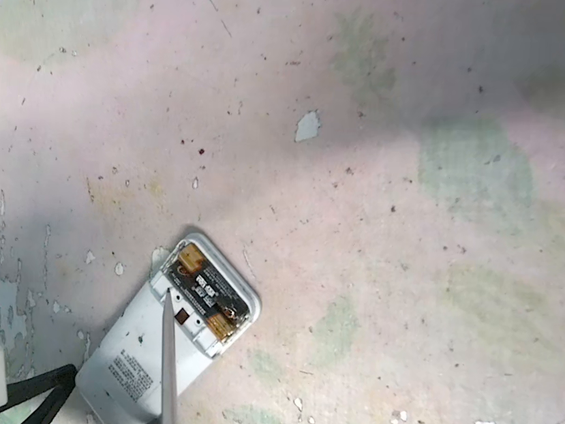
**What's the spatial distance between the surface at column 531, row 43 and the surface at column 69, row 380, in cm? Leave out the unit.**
27.5

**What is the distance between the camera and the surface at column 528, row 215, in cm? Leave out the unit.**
19.5

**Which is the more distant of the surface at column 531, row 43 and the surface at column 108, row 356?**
surface at column 108, row 356

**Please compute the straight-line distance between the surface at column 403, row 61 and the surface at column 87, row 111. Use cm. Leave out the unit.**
16.2

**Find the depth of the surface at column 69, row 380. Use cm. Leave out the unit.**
26.8

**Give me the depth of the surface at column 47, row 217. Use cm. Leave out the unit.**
27.5

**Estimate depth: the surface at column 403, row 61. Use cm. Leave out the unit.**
20.5

